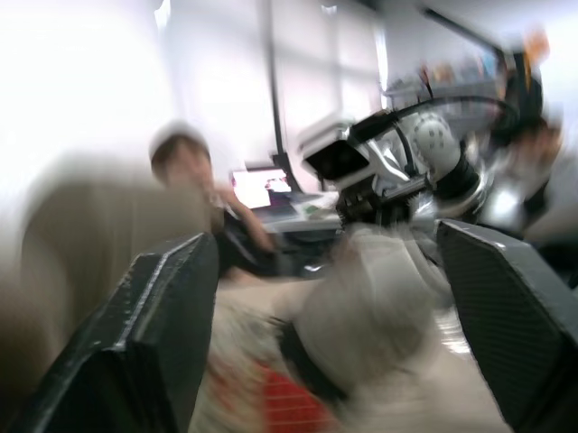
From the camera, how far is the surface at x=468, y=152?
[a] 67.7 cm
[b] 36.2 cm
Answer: [b] 36.2 cm
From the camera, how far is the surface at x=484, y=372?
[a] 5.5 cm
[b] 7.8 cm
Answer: [b] 7.8 cm
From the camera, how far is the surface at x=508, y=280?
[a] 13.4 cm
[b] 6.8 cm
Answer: [b] 6.8 cm
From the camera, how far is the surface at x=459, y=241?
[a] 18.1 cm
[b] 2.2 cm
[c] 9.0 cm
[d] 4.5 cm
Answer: [c] 9.0 cm
